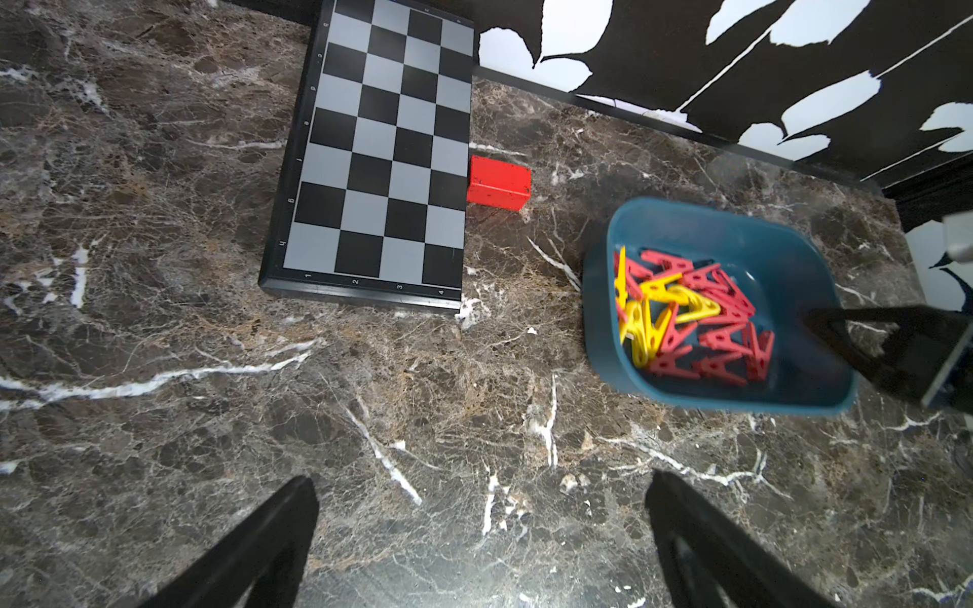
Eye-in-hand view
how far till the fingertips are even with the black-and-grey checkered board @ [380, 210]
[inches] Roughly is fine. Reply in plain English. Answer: Along the tool axis, the black-and-grey checkered board @ [380, 210] sits beyond the tool tip by 8 in.
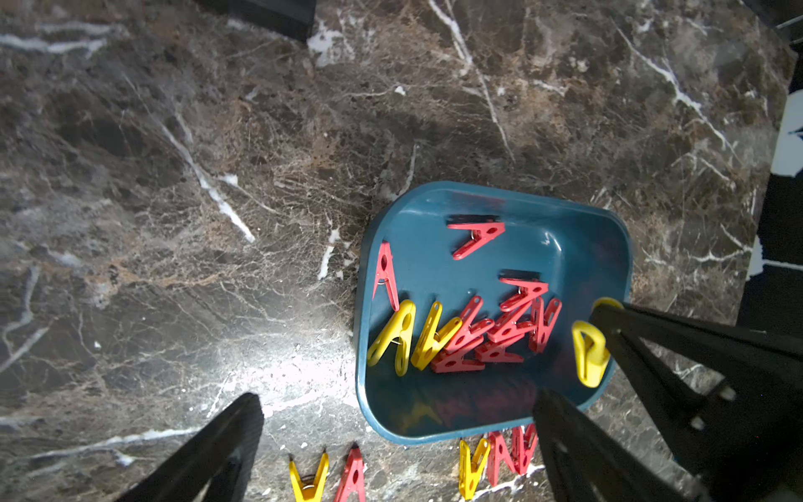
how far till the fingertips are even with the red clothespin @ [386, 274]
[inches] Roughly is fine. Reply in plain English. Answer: Along the tool axis, the red clothespin @ [386, 274] sits beyond the tool tip by 5 in.
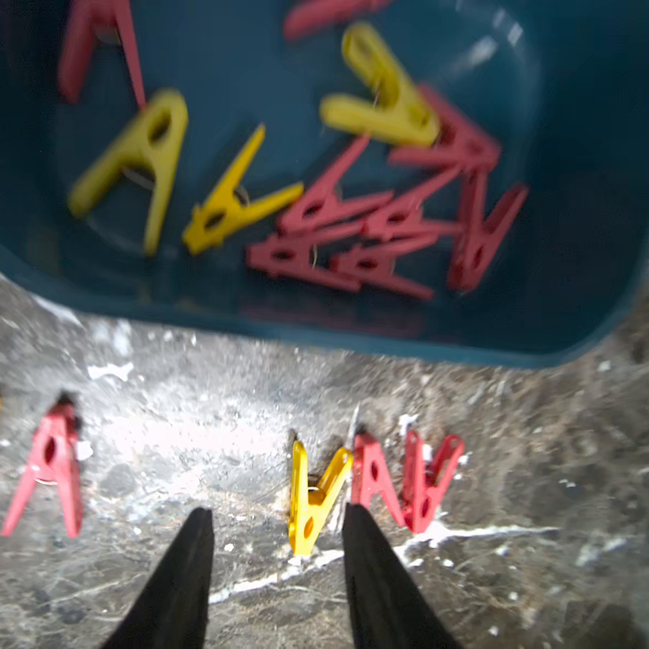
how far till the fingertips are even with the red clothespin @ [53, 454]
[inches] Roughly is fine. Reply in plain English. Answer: Along the tool axis, the red clothespin @ [53, 454] sits beyond the tool tip by 2 in.
